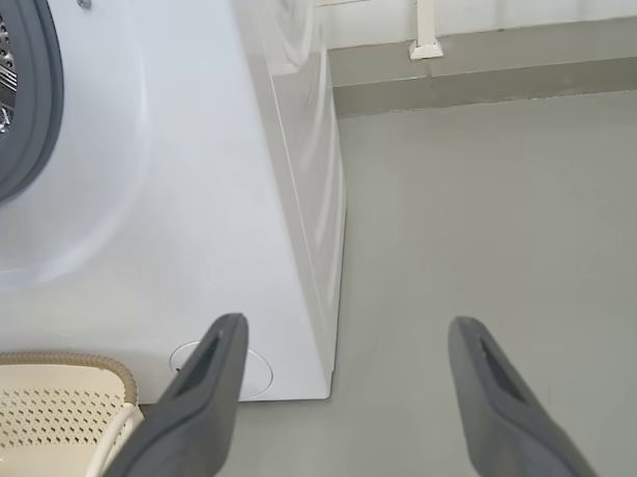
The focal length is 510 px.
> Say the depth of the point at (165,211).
It's roughly 38.6 cm from the lens.
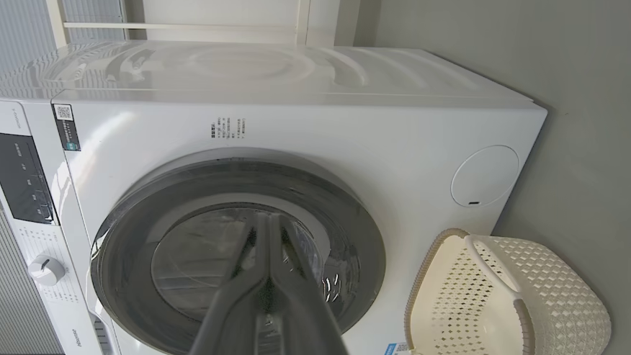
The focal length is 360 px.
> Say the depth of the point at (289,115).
It's roughly 44.2 cm from the lens.
